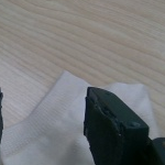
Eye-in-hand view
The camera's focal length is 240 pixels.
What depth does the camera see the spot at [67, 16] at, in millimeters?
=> Approximately 208 mm.
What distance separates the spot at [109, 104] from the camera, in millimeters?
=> Looks like 91 mm.
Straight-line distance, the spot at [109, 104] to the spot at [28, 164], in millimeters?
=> I'd say 75 mm.
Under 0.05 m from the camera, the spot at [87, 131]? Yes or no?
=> No.
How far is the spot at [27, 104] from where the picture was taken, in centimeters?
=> 15.9 cm, roughly.
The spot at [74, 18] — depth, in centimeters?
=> 20.8 cm, roughly.
